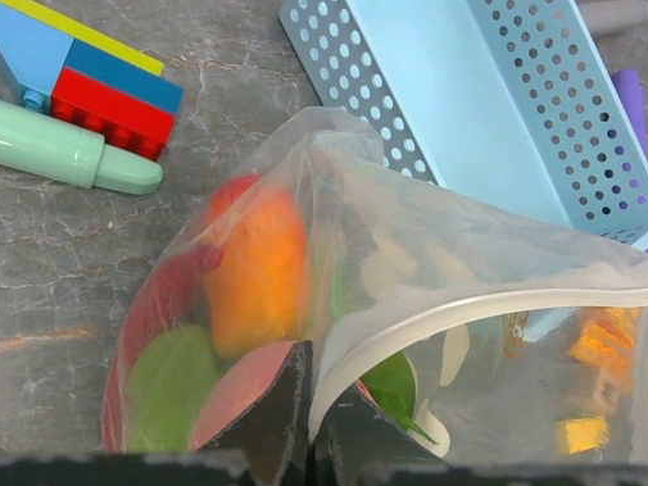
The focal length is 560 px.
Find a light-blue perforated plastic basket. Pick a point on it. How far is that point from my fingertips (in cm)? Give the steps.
Where the fingertips would meet: pixel (314, 357), depth ≈ 14.9 cm
Light-blue perforated plastic basket: pixel (451, 58), depth ≈ 46.9 cm
Forward = object depth - fingertip depth = 46.9 - 14.9 = 32.0 cm
Right of the fingertips ≈ 11.2 cm
Down from the fingertips ≈ -21.4 cm
Total distance = sqrt(forward^2 + right^2 + down^2) = sqrt(32.0^2 + 11.2^2 + (-21.4)^2) = 40.1 cm
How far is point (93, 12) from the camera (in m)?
0.340
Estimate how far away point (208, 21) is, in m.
0.375
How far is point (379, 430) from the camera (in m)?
0.090
